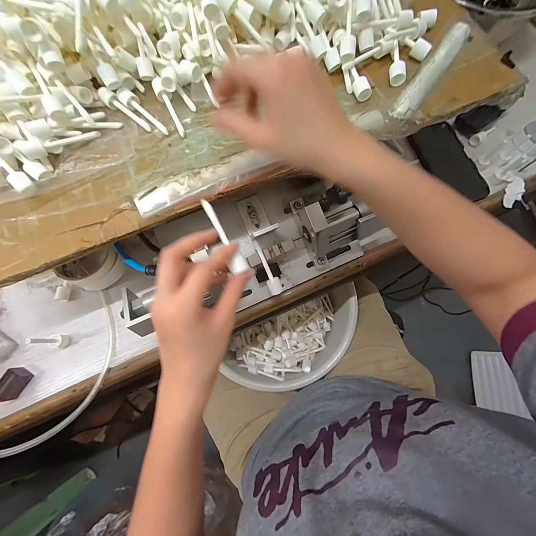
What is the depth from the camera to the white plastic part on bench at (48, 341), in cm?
37.2
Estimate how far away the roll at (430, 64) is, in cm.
33.3
